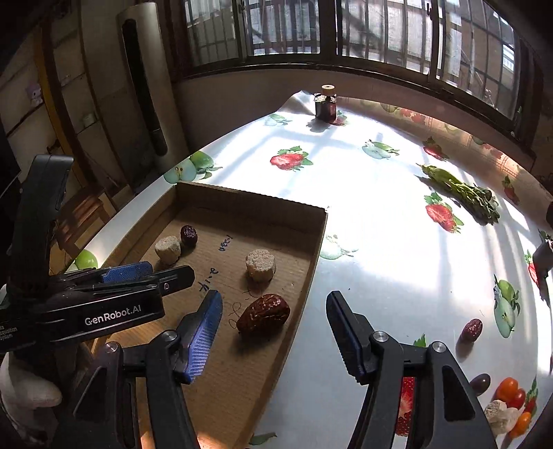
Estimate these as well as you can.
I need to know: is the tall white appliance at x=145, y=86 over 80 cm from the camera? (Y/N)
Y
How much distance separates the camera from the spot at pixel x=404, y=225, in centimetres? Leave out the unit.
23.2
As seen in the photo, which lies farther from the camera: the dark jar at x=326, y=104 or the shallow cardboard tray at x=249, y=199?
dark jar
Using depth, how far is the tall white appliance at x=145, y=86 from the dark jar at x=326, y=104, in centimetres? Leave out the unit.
152.9
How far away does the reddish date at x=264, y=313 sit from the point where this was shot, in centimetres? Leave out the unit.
15.3
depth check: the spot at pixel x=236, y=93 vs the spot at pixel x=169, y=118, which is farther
spot at pixel x=169, y=118
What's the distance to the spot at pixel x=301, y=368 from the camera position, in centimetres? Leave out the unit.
14.5
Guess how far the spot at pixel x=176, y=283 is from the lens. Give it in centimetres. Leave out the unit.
15.0
